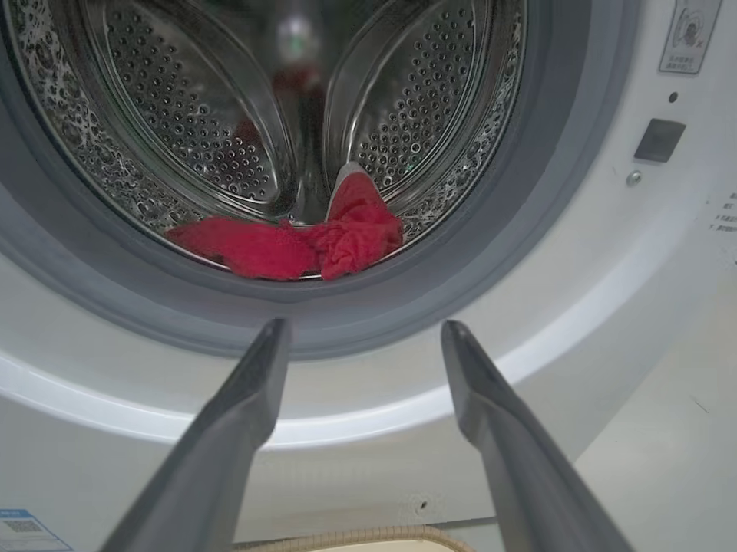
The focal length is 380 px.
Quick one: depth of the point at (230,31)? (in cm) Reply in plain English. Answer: By my estimate, the point at (230,31) is 41.7 cm from the camera.
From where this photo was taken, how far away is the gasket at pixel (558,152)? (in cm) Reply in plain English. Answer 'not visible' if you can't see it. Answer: Seen from the camera, the gasket at pixel (558,152) lies at a depth of 18.3 cm.
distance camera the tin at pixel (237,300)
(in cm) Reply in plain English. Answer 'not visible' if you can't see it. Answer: not visible
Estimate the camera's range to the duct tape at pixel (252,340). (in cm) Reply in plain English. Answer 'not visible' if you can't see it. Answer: not visible
